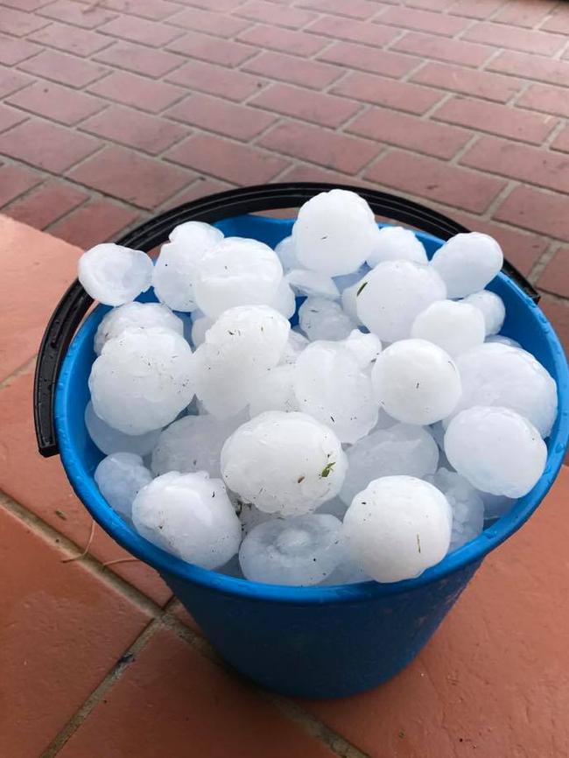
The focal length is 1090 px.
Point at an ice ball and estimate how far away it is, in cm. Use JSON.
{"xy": [284, 463], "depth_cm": 55.4}
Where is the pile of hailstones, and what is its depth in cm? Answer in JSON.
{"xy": [313, 396], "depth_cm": 60.0}
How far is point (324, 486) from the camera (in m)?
0.564
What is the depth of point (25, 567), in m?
0.810
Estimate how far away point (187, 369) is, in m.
0.626
